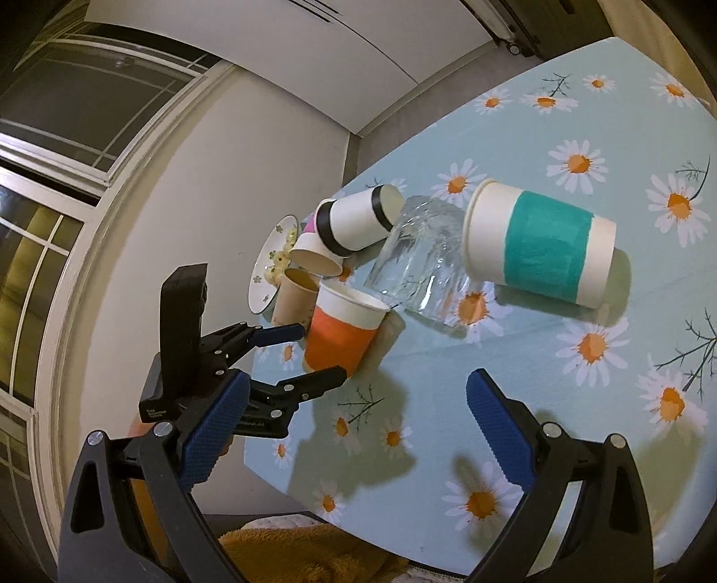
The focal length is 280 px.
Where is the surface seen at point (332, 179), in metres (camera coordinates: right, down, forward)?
(-0.110, -0.583, 1.264)

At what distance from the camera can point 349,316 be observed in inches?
9.60

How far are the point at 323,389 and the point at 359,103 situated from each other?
5.055ft

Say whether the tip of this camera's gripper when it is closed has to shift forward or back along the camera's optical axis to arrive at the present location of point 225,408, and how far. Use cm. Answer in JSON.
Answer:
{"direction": "back", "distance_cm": 4.4}

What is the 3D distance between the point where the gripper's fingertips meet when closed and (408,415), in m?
0.125

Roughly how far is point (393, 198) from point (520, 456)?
0.869ft

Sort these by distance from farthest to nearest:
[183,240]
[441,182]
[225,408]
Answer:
[183,240] > [441,182] > [225,408]

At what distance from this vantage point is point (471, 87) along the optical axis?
0.873 metres

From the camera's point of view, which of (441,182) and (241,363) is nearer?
(441,182)

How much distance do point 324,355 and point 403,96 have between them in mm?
1488

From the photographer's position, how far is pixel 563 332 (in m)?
0.145

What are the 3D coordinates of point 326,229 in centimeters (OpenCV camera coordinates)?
(-3.3, -7.8, 31.0)

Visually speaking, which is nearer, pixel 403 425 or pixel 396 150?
pixel 403 425

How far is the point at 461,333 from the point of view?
0.210 metres

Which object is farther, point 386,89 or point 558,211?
point 386,89

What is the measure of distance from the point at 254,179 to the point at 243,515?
1189 millimetres

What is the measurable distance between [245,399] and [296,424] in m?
0.280

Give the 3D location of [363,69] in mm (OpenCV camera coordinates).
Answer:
(43, -1150, 1032)

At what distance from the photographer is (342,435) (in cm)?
27.7

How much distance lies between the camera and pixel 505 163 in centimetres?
21.5

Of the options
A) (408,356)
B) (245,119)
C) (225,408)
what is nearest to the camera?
(225,408)

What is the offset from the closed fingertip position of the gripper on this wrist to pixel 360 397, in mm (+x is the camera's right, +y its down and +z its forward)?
(5, 67, 145)

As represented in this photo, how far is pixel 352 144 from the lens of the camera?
56.79 inches

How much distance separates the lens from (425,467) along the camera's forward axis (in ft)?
0.624

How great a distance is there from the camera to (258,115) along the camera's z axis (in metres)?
1.034

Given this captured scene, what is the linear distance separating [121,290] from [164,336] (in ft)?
2.198

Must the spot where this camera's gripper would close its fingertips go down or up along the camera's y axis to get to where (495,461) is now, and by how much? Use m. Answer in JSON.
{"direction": "down", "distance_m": 0.079}
